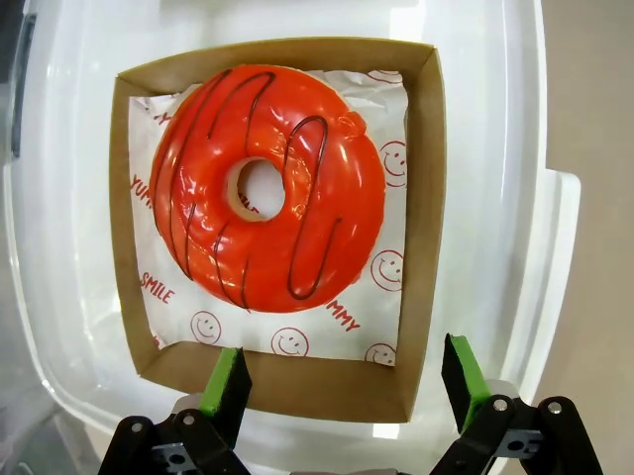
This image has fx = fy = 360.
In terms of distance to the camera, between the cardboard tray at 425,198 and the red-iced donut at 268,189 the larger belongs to the red-iced donut.
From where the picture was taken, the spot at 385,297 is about 15.2 centimeters away.
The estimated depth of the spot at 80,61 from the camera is 16.3 centimeters.
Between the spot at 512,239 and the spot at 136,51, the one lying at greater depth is the spot at 136,51.
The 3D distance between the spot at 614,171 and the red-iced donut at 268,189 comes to 16.1 centimeters.
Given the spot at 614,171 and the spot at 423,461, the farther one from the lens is the spot at 423,461.
